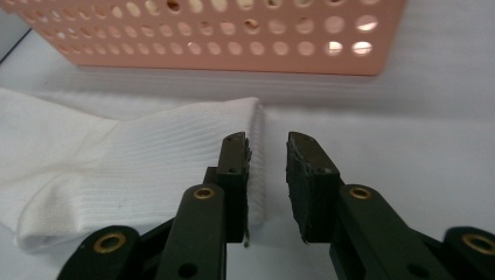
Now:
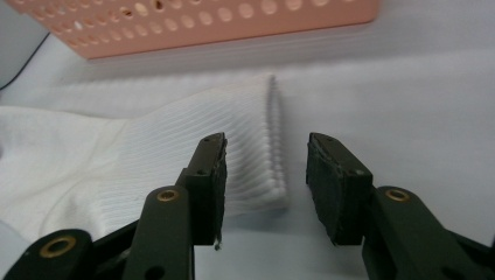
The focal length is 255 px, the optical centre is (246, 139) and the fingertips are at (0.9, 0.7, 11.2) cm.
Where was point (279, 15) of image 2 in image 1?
[289, 57]
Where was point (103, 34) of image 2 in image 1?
[100, 46]
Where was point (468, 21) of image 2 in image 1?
[464, 90]
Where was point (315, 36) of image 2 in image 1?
[322, 81]
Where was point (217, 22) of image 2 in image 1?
[225, 54]
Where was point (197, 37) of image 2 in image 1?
[201, 64]
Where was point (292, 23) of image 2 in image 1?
[301, 66]
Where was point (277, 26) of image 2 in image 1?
[285, 66]
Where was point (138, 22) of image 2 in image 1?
[141, 41]
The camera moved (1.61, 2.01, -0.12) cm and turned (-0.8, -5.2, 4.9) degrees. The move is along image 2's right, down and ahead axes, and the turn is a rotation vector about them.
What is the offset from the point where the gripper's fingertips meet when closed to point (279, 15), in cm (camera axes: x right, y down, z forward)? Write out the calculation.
Same point in image 1: (289, 57)
Lens distortion: small
Without the rotation = (289, 57) rotated by (0.8, 5.2, -4.9) degrees = (306, 47)
Shift in y = 47 - 15 = 32 px
Pixels from centre = 47 - 139 = -92 px
Depth = (focal length * move down - pixels from centre * move ahead) / shift = (255 * 2.01 - (-92) * (-0.12)) / 32 = (512.55 - 11.04) / 32 = 501.51 / 32 = 15.7 cm
Right of the camera = (x - centre x) * depth / focal length = (279 - 246) * 15.7 / 255 = 2.0 cm
Down from the camera = (y - centre y) * depth / focal length = (15 - 139) * 15.7 / 255 = -7.6 cm
From the fingertips = (right, down, depth) - fingertips = (2.0, -7.6, 15.7) - (0.9, 0.7, 11.2) = (1.1, -8.3, 4.5) cm
Would closing now pinch that exact spot? no
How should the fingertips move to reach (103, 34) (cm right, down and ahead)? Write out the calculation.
Same point in image 1: (100, 46)
Lens distortion: small
Without the rotation = (100, 46) rotated by (0.8, 5.2, -4.9) degrees = (122, 58)
Shift in y = 58 - 34 = 24 px
Pixels from centre = 58 - 139 = -81 px
Depth = (focal length * move down - pixels from centre * move ahead) / shift = (255 * 2.01 - (-81) * (-0.12)) / 24 = (512.55 - 9.72) / 24 = 502.83 / 24 = 21.0 cm
Right of the camera: about -12.0 cm
Down from the camera: about -8.8 cm
From the fingertips = (right, down, depth) - fingertips = (-12.0, -8.8, 21.0) - (0.9, 0.7, 11.2) = (-12.9, -9.5, 9.8) cm
Would closing now pinch that exact spot? no
